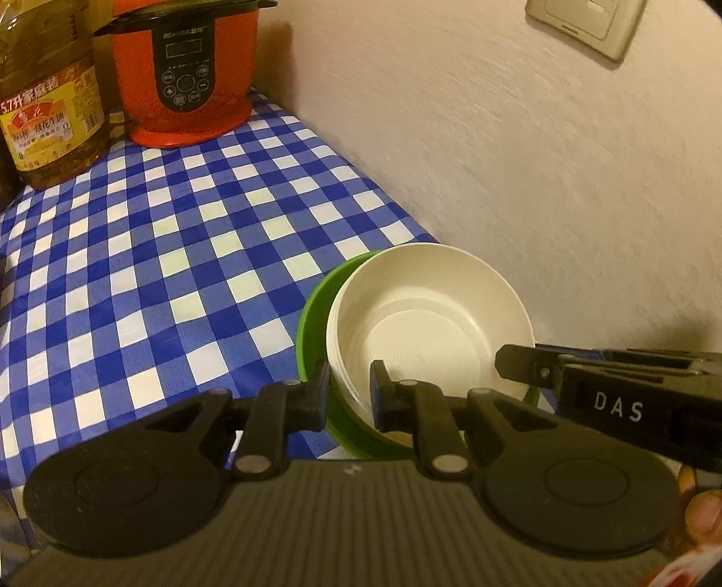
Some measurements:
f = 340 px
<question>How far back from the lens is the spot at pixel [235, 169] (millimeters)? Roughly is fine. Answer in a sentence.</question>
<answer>Relative to the camera, the spot at pixel [235, 169] sits at a depth of 380 millimeters.</answer>
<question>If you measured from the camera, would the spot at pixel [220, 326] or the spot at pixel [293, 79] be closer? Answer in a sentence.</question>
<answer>Of the spot at pixel [293, 79] and the spot at pixel [220, 326], the one nearer the lens is the spot at pixel [220, 326].</answer>
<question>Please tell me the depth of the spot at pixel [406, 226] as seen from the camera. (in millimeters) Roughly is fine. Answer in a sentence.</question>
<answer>The spot at pixel [406, 226] lies at roughly 357 millimeters from the camera.</answer>
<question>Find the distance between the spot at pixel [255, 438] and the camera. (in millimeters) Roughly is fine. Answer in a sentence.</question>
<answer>The camera is separated from the spot at pixel [255, 438] by 67 millimeters.</answer>
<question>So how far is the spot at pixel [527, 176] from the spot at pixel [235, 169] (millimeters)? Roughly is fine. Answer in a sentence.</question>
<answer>The estimated distance from the spot at pixel [235, 169] to the spot at pixel [527, 176] is 325 millimeters.</answer>
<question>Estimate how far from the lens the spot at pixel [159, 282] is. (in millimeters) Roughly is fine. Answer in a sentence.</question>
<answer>The range from the camera to the spot at pixel [159, 282] is 268 millimeters.</answer>
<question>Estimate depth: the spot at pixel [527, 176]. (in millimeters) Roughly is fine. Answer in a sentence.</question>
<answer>The distance from the camera to the spot at pixel [527, 176] is 245 millimeters.</answer>
